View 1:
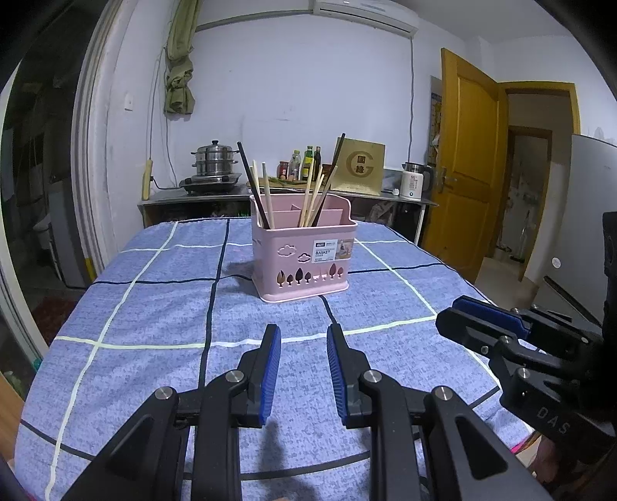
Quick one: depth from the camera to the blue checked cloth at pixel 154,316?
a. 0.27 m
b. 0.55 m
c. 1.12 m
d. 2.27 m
a.
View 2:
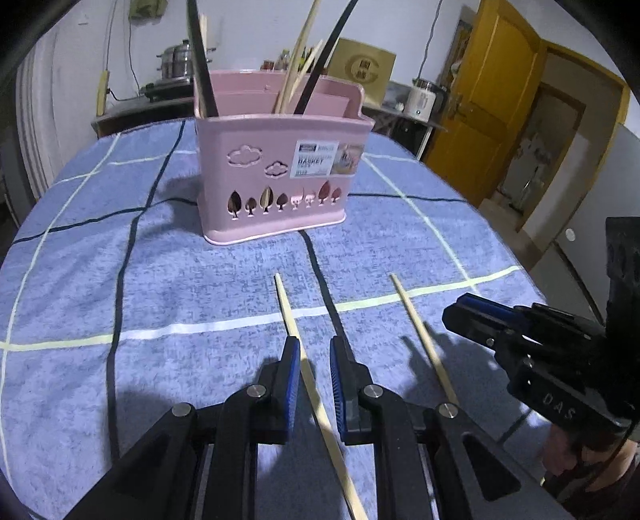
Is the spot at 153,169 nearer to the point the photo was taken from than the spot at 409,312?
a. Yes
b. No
b.
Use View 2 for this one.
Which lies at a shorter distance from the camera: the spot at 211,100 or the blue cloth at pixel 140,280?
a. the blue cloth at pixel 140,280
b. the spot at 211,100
b.
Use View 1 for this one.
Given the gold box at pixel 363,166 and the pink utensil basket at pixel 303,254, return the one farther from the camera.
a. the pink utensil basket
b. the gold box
b.
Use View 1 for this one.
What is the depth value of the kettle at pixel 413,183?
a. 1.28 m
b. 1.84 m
a.
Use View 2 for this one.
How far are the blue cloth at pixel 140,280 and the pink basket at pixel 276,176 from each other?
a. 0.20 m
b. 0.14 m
b.
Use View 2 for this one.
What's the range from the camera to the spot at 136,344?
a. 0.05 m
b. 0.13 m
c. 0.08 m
b.
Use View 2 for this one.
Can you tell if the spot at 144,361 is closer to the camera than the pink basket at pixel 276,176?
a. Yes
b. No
a.
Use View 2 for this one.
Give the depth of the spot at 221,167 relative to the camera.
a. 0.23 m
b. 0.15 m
b.
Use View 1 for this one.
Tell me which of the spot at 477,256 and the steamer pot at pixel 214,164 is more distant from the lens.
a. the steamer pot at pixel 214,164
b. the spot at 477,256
b.
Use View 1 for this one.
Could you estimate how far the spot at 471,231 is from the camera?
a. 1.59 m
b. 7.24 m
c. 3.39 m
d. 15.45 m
a.
